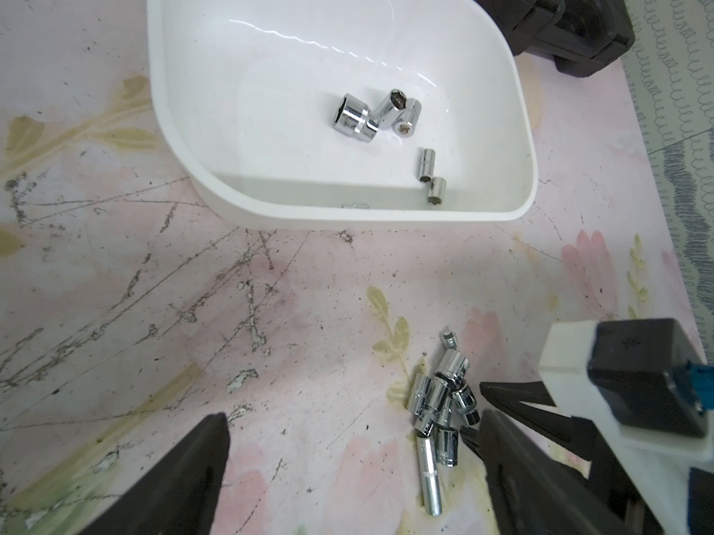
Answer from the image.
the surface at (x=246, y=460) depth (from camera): 170 millimetres
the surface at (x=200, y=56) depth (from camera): 192 millimetres
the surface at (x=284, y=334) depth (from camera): 191 millimetres
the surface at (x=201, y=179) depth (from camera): 120 millimetres
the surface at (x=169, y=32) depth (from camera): 133 millimetres
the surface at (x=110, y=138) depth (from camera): 166 millimetres
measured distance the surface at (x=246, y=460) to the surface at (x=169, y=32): 206 millimetres
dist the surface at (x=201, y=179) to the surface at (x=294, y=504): 175 millimetres
